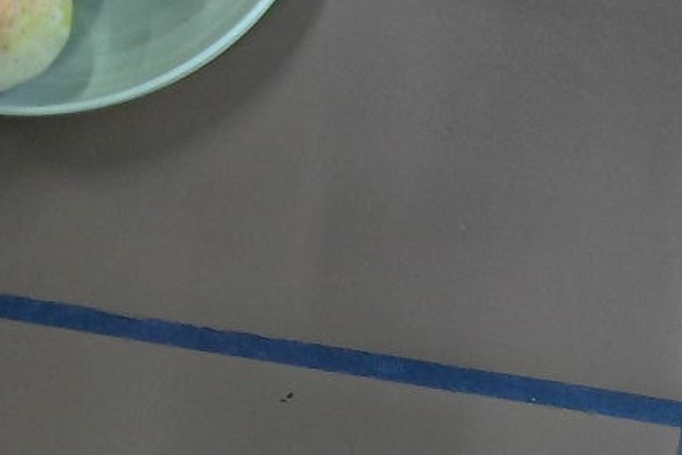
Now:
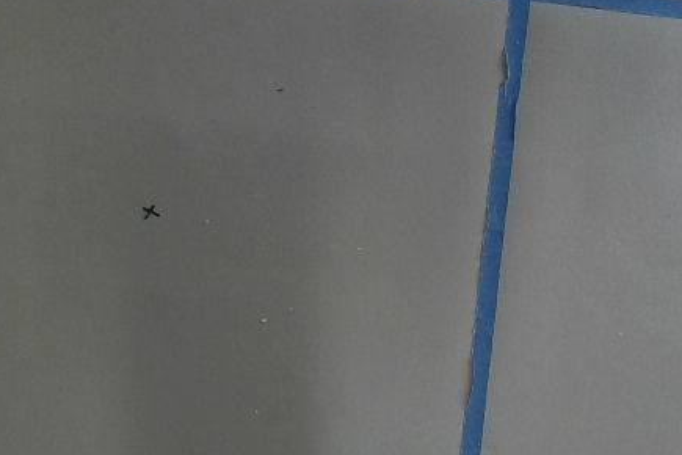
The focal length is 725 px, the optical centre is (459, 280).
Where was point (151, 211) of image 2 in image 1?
out of view
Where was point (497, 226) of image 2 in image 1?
out of view
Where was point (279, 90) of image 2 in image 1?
out of view
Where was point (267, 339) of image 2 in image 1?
out of view
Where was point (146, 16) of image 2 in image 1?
[243, 430]
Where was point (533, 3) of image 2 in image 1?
out of view
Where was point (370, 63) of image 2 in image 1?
out of view
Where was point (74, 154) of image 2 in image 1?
out of view
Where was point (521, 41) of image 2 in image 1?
out of view
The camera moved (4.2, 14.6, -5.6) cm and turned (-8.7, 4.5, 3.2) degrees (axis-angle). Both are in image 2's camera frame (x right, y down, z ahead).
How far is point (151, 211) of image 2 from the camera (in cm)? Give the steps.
In image 1: out of view, so can't triangulate
Estimated depth ≈ 35.0 cm
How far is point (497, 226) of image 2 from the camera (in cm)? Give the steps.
In image 1: out of view, so can't triangulate
Estimated depth ≈ 36.1 cm
